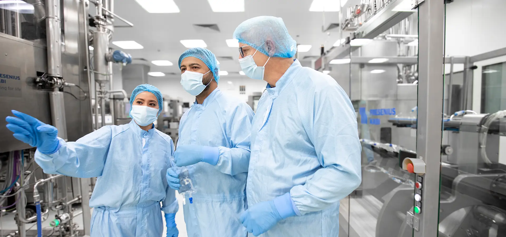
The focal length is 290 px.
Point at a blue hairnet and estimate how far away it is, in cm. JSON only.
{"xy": [265, 33], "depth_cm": 99.8}
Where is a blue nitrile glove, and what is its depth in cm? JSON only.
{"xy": [34, 132], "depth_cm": 97.5}
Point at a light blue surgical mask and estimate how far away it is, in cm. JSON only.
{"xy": [252, 67], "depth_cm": 104.3}
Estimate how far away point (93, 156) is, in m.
1.188
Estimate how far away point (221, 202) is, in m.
1.210
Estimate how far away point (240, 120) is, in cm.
125.2
